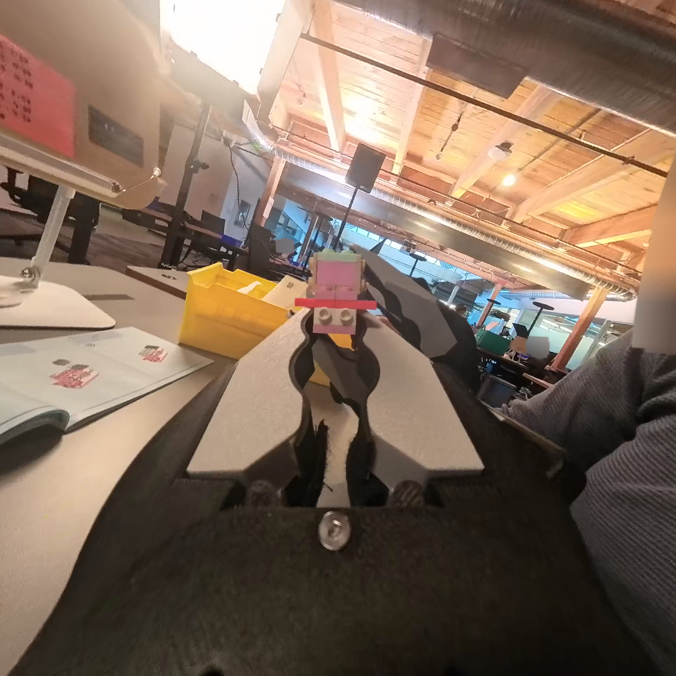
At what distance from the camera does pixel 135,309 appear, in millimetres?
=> 459mm
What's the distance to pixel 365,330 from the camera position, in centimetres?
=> 11.3cm
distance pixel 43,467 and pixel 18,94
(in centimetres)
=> 36.2cm
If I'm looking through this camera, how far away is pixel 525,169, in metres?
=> 4.303m
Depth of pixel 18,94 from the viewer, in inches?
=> 11.0in
